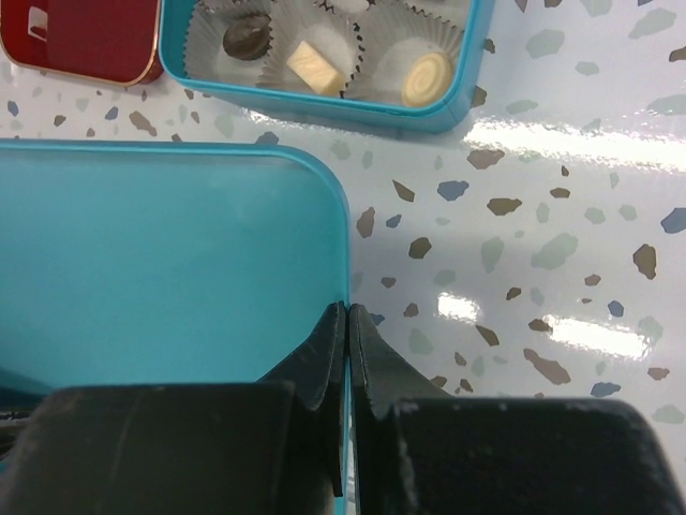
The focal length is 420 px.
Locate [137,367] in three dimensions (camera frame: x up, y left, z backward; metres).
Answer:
(-0.043, 0.090, -0.175)

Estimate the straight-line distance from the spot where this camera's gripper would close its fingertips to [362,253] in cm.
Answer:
14.1

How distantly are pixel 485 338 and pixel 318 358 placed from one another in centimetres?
19.9

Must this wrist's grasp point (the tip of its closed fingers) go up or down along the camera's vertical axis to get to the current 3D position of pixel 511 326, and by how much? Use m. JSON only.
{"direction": "down", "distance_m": 0.021}

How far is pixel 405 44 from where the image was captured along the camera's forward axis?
0.836ft

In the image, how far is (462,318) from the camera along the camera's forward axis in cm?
27.1

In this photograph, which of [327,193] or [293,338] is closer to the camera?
[327,193]

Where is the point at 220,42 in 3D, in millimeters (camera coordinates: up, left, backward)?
(151, 89, -284)

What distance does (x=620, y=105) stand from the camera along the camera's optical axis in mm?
226

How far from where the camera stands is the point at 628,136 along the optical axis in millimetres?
227

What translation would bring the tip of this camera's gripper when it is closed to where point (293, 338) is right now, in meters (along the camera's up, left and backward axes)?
(-0.010, 0.020, -0.007)

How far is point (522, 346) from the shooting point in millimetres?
260

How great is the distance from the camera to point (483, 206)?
0.257 meters

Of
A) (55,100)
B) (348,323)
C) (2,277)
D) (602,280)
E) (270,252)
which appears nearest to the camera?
(348,323)

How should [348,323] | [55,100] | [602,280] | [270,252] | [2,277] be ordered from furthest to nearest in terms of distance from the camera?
[55,100]
[602,280]
[2,277]
[270,252]
[348,323]

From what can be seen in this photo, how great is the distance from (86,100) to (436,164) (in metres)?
0.301

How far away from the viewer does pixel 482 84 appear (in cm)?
24.7

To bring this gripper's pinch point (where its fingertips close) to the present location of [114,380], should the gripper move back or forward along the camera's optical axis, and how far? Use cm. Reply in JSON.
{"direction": "forward", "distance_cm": 3.2}

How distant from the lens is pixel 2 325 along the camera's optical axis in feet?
0.591

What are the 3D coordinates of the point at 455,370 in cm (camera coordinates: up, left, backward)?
(-7.0, -6.8, -27.7)

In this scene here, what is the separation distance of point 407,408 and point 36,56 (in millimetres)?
468

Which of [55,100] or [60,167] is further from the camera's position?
[55,100]

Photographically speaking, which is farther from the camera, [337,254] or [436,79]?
[436,79]

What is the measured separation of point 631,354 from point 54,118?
0.478 metres

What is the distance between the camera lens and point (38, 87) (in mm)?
368

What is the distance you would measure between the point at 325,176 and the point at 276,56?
17.0 centimetres

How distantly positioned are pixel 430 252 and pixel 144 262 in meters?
0.173
